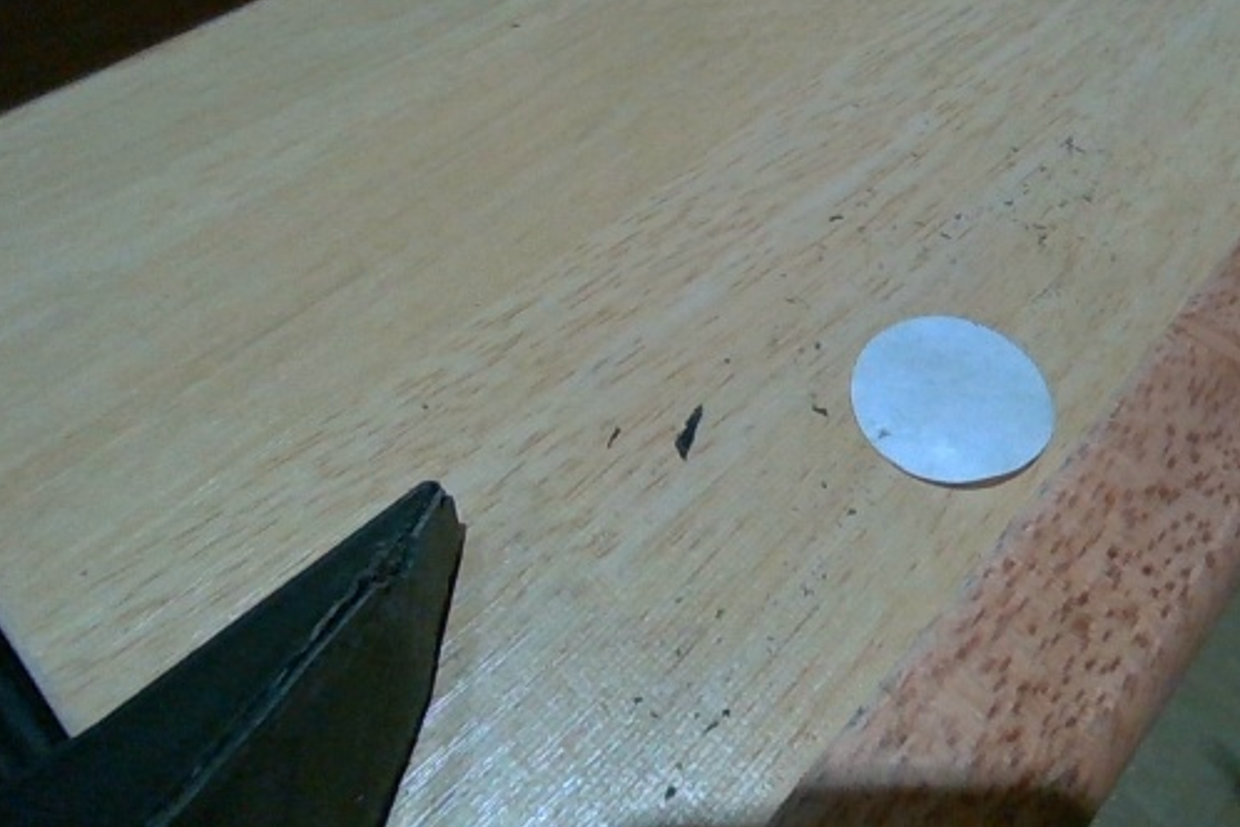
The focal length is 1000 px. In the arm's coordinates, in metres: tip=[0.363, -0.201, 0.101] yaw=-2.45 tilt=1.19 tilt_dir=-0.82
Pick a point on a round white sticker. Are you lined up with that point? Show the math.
Round white sticker: at (954, 397)
Spot straight below the gripper: (856, 554)
Offset right in the picture ≈ 0.013 m
Offset up in the picture ≈ 0.020 m
Picture right, in the arm's axes = (cos(yaw), sin(yaw)) = (cos(-2.45), sin(-2.45)) = (-0.770, -0.638)
Picture up, in the arm's axes = (-sin(yaw), cos(yaw)) = (0.638, -0.770)
Move = offset right * picture right + offset up * picture up = 0.013 * (-0.770, -0.638) + 0.020 * (0.638, -0.770) = (0.003, -0.024) m
Target = tip + move = (0.363, -0.201) + (0.003, -0.024) = (0.366, -0.225) m
Length of the move = sqrt(0.003^2 + (-0.024)^2) = 0.024 m
Lined up (within 0.02 m)? 0.024 >= 0.02, so no
